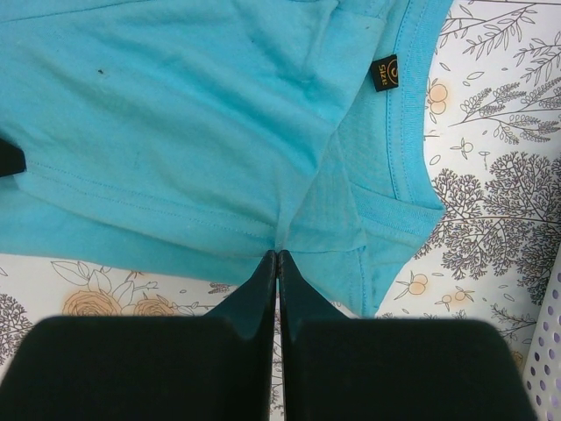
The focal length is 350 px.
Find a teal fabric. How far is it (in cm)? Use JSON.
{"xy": [197, 136], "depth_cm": 17.8}
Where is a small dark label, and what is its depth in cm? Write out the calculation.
Position in the image: (382, 69)
Edges: (382, 59), (389, 89)
Apparent span = sqrt((389 - 382)^2 + (89 - 59)^2) = 31 px
True span ≈ 1.6 cm
Depth = focal length * true span / apparent span = 350 * 1.6 / 31 = 18.1 cm
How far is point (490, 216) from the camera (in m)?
0.212
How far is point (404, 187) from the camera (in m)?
0.204
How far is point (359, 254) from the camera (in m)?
0.205
